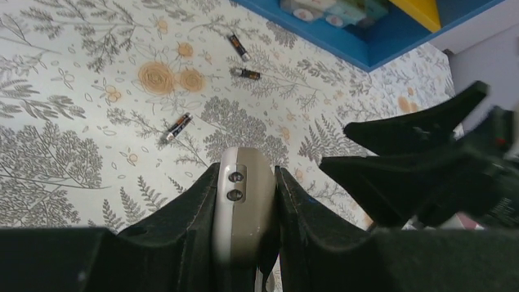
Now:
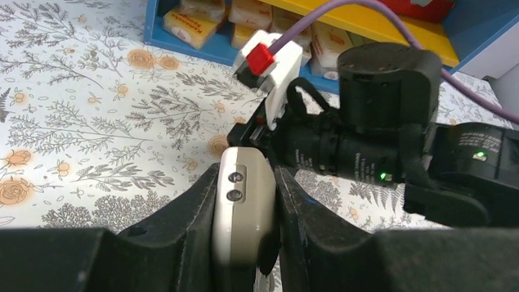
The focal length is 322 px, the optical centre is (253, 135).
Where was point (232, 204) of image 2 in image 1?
moved
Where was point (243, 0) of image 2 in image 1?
out of view
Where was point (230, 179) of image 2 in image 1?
moved
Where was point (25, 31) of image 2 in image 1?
out of view
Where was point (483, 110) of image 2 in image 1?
[437, 84]
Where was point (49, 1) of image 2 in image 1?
out of view
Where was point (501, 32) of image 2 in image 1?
[494, 3]
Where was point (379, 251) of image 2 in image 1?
on the gripper
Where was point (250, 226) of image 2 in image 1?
moved
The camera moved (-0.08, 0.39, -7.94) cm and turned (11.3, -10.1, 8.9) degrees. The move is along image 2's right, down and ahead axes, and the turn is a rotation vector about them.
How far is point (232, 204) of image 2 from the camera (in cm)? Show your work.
In image 1: it moved, so can't triangulate
Depth by eye: about 10.0 cm
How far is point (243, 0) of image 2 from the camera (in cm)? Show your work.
In image 1: out of view, so can't triangulate
Depth by eye: about 52.3 cm
